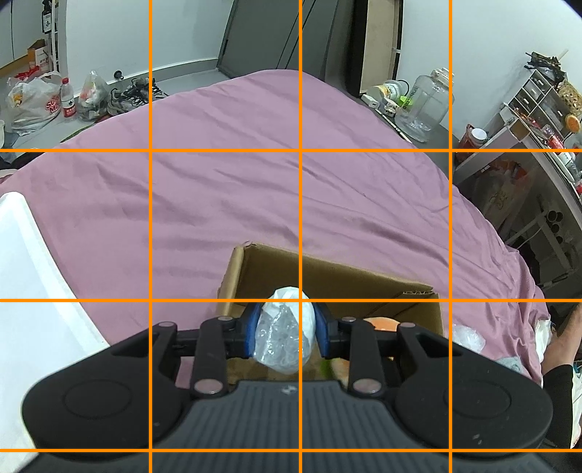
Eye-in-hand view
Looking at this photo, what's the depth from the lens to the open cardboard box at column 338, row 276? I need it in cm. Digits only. 17.5
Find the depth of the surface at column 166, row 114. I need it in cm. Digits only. 34.3
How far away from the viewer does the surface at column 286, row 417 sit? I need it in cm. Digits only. 5.0
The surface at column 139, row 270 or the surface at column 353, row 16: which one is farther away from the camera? surface at column 353, row 16
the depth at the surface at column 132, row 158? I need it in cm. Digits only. 28.1
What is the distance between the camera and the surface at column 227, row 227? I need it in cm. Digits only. 27.4
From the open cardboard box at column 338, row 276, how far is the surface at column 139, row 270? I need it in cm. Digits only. 17.6
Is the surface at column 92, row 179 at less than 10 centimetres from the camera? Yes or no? No.
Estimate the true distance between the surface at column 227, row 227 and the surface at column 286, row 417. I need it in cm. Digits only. 23.9
